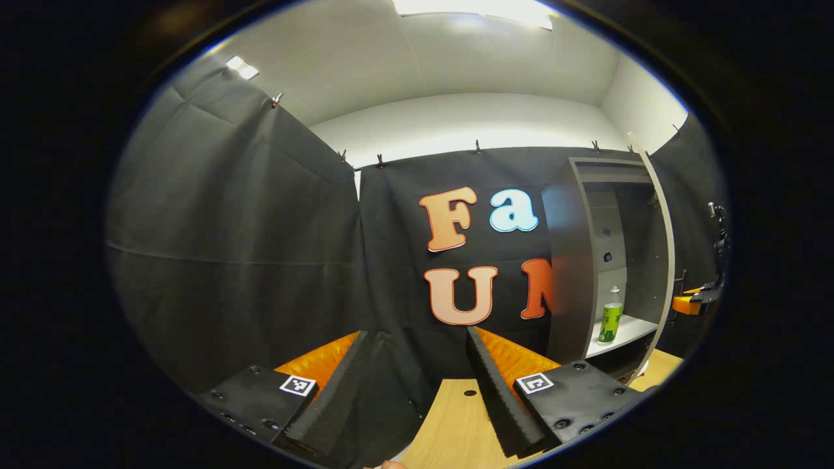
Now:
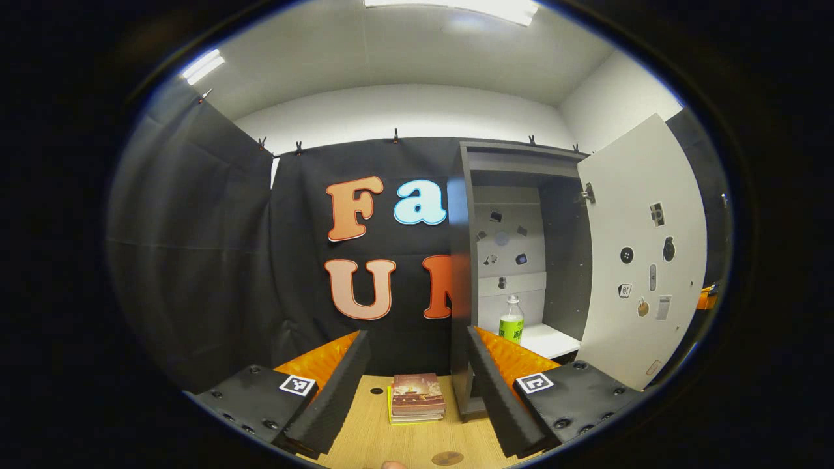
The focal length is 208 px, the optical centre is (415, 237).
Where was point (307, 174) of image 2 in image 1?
[395, 186]
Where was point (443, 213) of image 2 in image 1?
[535, 220]
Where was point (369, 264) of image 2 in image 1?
[471, 272]
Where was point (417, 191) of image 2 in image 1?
[509, 200]
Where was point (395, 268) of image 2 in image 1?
[497, 273]
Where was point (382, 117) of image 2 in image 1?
[452, 128]
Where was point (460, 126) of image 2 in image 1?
[525, 133]
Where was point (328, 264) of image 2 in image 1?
[428, 274]
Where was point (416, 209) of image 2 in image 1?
[510, 217]
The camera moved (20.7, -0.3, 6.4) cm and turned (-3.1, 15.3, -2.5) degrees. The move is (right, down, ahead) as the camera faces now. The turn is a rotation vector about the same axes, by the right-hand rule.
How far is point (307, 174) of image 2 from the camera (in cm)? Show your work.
Match in image 1: (395, 186)
Lens distortion: too large to triangulate
Depth by eye: about 101.3 cm
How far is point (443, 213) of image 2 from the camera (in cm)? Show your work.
Match in image 1: (535, 220)
Lens distortion: too large to triangulate
Depth by eye: about 94.7 cm
